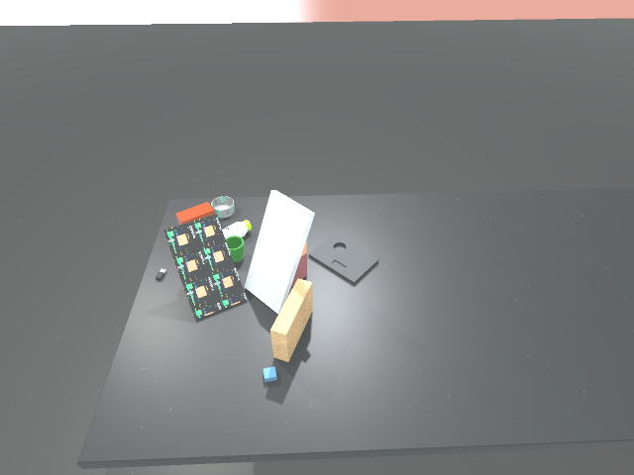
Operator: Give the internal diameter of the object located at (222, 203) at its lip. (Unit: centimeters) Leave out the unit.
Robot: 6
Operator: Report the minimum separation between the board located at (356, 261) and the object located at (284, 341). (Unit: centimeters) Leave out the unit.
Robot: 12
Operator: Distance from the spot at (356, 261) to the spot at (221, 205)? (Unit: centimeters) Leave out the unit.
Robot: 45
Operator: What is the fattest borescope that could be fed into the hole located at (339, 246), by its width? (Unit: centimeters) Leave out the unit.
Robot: 3
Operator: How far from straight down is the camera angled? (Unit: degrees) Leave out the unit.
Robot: 47
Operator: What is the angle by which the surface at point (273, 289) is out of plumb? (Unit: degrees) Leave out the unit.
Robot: 26
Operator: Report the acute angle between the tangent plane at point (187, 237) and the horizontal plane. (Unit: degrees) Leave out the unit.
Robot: 44
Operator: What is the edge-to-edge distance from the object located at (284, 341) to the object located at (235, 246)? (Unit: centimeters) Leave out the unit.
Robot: 21
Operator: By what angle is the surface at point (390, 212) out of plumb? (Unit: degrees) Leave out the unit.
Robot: 90
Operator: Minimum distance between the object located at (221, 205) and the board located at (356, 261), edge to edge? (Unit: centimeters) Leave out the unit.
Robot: 28
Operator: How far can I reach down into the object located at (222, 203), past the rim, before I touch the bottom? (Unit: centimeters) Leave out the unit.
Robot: 2
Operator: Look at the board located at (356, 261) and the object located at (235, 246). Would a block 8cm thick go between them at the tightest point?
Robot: yes
